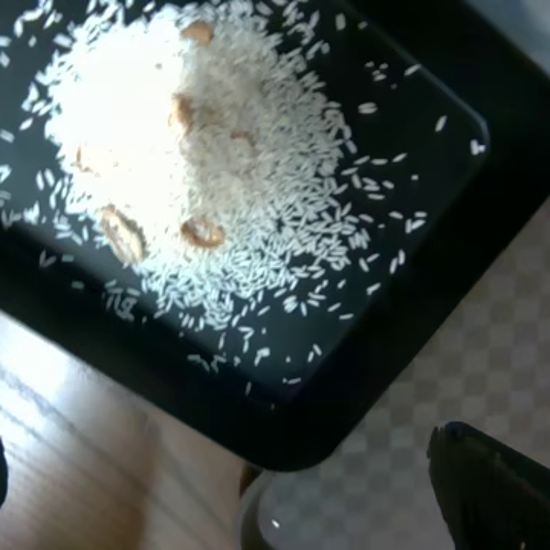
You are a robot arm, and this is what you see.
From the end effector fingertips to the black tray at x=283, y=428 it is 0.149 m.
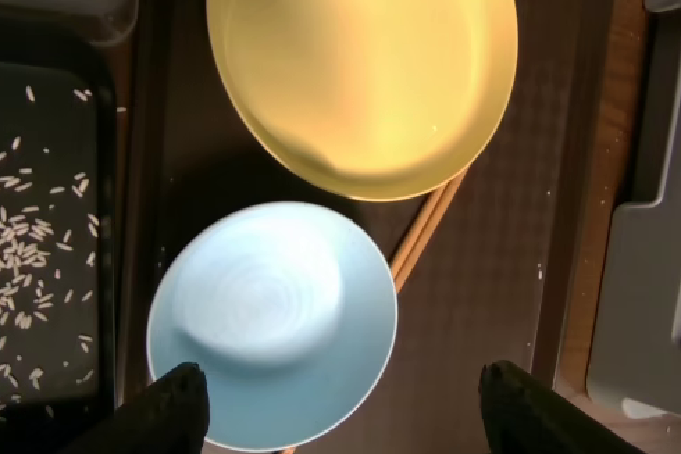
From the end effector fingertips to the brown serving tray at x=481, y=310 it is 0.244 m.
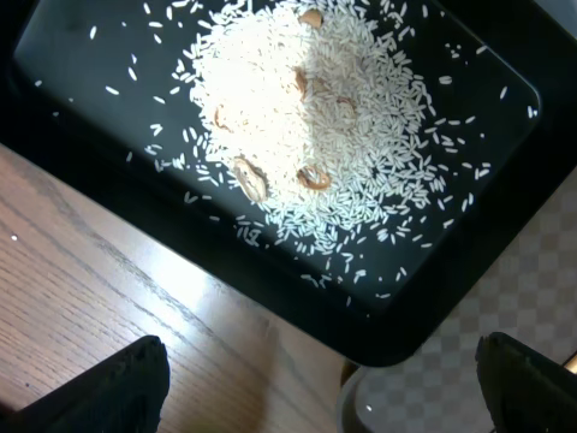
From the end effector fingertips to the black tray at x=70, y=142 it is 0.188 m.
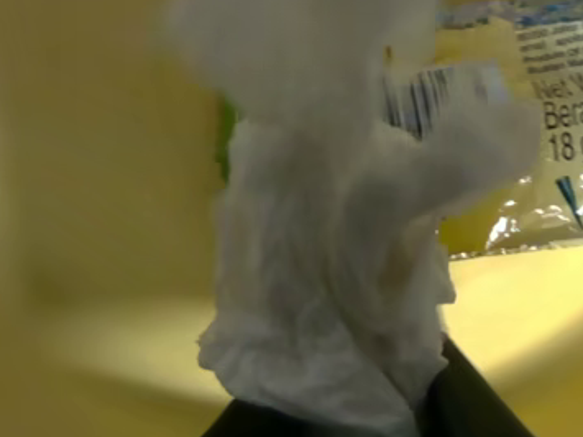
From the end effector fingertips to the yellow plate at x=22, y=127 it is 0.071 m.
